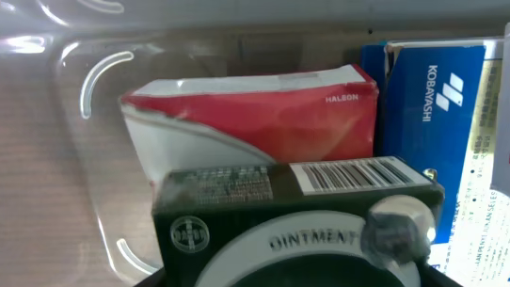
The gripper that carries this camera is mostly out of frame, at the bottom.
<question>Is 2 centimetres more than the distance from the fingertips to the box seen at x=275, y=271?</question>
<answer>no</answer>
